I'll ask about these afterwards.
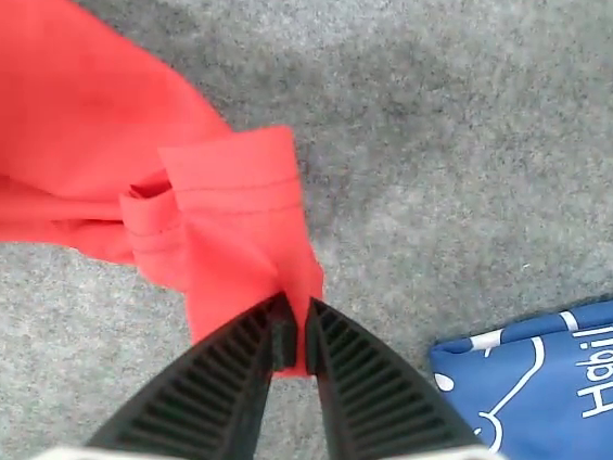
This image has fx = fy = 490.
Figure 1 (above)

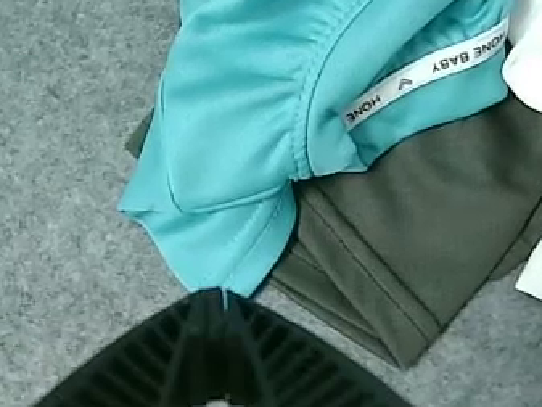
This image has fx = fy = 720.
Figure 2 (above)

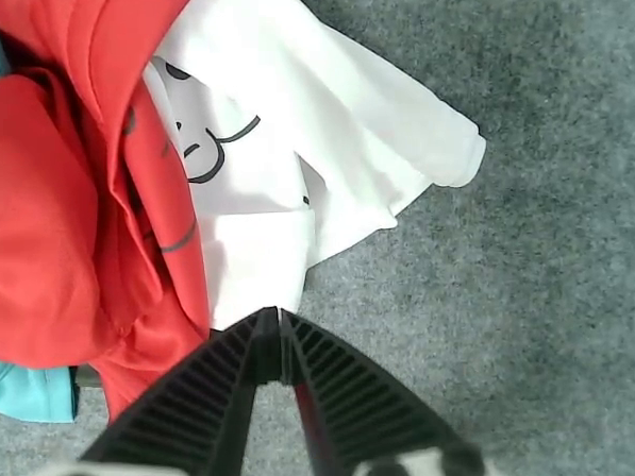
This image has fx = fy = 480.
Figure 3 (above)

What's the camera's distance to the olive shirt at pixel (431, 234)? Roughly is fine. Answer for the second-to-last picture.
About 26 centimetres.
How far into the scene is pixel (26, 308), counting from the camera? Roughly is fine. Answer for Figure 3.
About 15 centimetres.
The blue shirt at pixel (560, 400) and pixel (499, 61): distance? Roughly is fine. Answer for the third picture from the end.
About 18 centimetres.
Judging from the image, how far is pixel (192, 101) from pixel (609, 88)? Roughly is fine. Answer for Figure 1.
About 19 centimetres.
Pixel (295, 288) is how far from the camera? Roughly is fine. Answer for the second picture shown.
About 27 centimetres.
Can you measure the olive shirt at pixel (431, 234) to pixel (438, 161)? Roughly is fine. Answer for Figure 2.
About 3 centimetres.
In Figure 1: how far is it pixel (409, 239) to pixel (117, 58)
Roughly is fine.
About 15 centimetres.
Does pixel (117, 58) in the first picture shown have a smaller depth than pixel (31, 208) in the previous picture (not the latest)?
Yes.
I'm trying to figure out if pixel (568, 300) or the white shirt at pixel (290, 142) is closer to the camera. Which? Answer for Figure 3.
The white shirt at pixel (290, 142).
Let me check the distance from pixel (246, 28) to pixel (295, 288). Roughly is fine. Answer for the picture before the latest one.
About 10 centimetres.
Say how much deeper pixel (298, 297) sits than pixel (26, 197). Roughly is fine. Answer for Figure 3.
About 6 centimetres.
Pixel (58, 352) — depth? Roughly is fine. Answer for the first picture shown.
About 25 centimetres.
